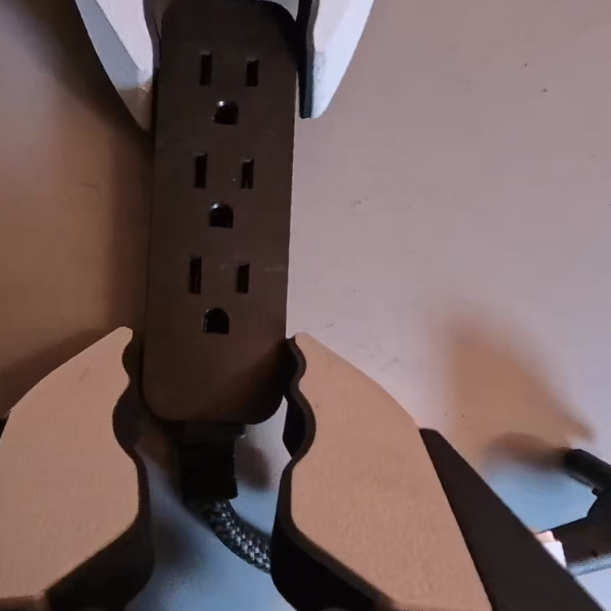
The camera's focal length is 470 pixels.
<question>Tell me how far it is between pixel <273, 135> and pixel <422, 548>.
A) 17.6 cm
B) 11.2 cm
C) 27.7 cm</question>
<answer>B)</answer>
<question>Estimate the distance from the camera to pixel <270, 140>.
A) 30.5 cm
B) 13.9 cm
C) 6.4 cm
D) 2.9 cm</question>
<answer>B)</answer>
<question>Which of these two is further from the camera: pixel <488, 296>, pixel <210, 214>?
A) pixel <210, 214>
B) pixel <488, 296></question>
<answer>B)</answer>
<question>What's the depth of pixel <410, 258> in this frame?
A) 17.7 cm
B) 31.2 cm</question>
<answer>A)</answer>
